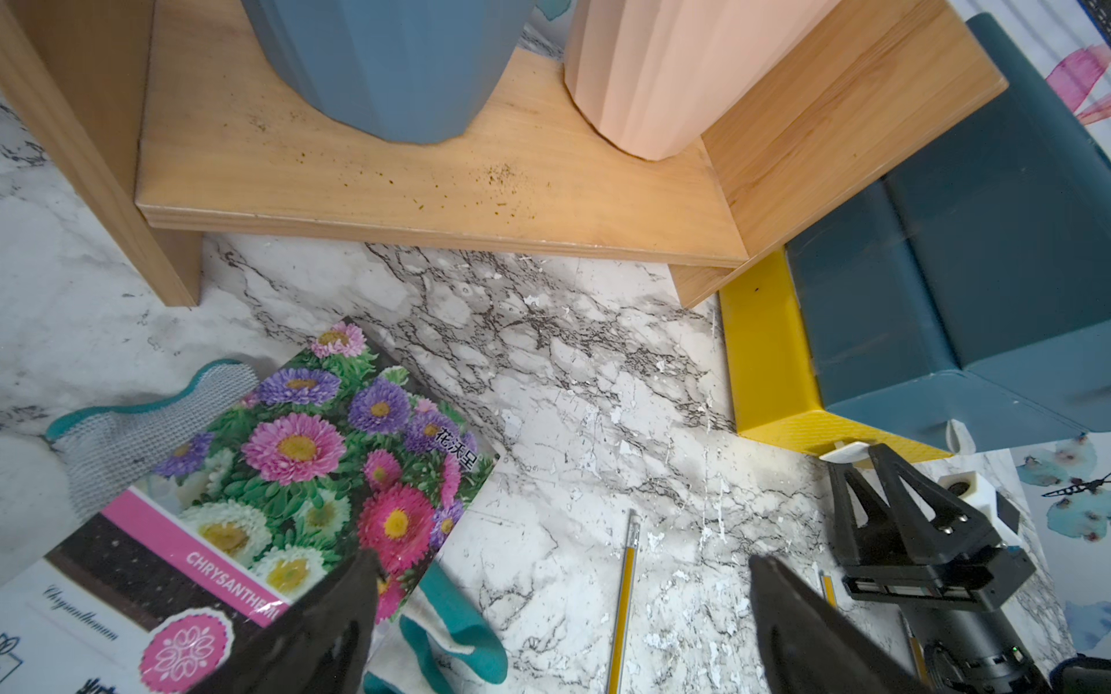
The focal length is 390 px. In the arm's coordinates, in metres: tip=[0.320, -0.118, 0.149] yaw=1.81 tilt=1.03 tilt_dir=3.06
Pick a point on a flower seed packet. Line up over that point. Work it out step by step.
Flower seed packet: at (341, 464)
Going straight down, the gripper lands at: (444, 572)
Offset right in the image ≈ -0.056 m
Offset up in the image ≈ 0.041 m
Image right, in the arm's axes = (cos(yaw), sin(yaw)) = (cos(1.81), sin(1.81)) = (-0.237, 0.972)
Image up, in the arm's axes = (-sin(yaw), cos(yaw)) = (-0.972, -0.237)
Move = offset right · image right + offset up · image up = -0.056 · (-0.237, 0.972) + 0.041 · (-0.972, -0.237) = (-0.027, -0.064) m
New position = tip + move = (0.320, -0.118) + (-0.027, -0.064) = (0.293, -0.182) m
Length of the move = √((-0.027)² + (-0.064)²) = 0.069 m
Lined up before the move (within 0.02 m)? 0.069 ≥ 0.02, so no
